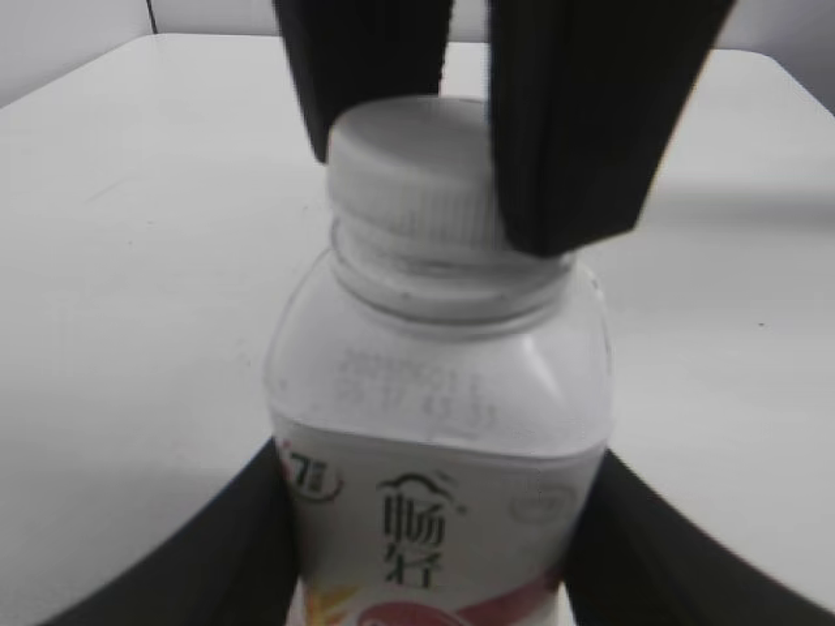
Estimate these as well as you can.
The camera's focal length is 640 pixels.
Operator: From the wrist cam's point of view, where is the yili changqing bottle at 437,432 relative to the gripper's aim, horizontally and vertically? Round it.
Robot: Right 0cm, up 3cm
